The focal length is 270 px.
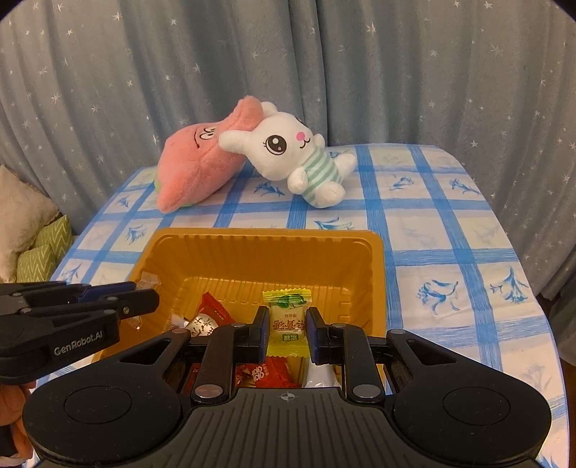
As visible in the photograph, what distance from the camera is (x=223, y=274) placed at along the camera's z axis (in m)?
0.324

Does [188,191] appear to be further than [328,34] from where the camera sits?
No

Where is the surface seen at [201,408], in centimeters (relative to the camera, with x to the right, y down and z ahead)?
(-1.9, 3.5, 5.0)

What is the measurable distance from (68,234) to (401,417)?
1069 mm

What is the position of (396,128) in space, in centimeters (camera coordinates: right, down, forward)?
(25.0, -27.7, 54.1)

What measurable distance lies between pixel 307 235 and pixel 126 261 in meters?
0.312

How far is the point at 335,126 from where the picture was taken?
1.825ft

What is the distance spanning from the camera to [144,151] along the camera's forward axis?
64.9 centimetres

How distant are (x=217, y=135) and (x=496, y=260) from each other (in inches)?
17.24

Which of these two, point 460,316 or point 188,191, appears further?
point 188,191

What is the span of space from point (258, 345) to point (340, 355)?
0.029m

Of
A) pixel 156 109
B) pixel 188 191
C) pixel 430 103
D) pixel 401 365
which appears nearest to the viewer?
pixel 401 365

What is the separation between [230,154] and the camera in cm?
38.7

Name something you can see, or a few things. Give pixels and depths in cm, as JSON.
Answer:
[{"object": "red wrapper", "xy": [268, 373], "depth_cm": 22.1}, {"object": "yellow packet", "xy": [287, 317], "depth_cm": 14.2}, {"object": "tray", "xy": [266, 238], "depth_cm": 27.7}]

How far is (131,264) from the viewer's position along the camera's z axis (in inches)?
14.94

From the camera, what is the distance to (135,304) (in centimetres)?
16.6

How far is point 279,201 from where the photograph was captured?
1.422 feet

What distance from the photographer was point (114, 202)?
0.535 m
